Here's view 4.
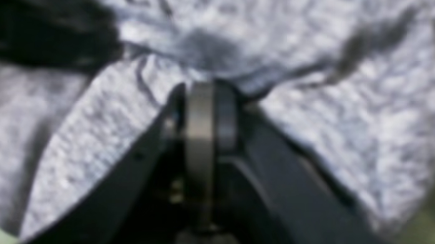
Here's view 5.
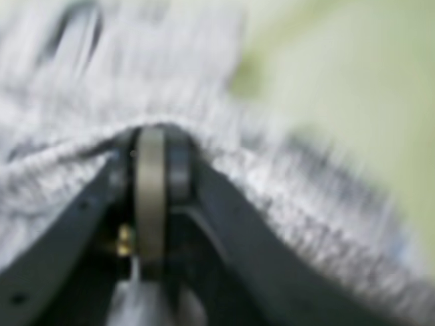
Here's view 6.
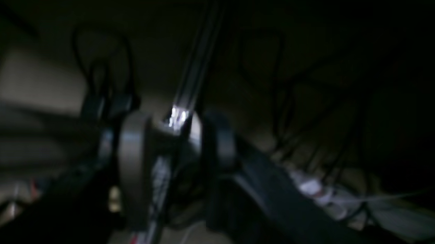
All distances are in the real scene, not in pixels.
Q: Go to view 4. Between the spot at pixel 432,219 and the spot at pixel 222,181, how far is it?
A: 6.0 cm
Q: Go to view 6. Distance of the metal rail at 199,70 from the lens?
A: 68.9 cm
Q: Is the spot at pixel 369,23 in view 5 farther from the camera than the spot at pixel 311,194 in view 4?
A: yep
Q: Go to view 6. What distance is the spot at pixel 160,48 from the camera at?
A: 73.2 cm
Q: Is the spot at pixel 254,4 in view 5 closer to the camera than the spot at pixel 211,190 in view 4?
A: nope
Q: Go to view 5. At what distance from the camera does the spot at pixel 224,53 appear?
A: 16.4 cm
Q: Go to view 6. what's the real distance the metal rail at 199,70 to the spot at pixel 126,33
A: 23.1 cm
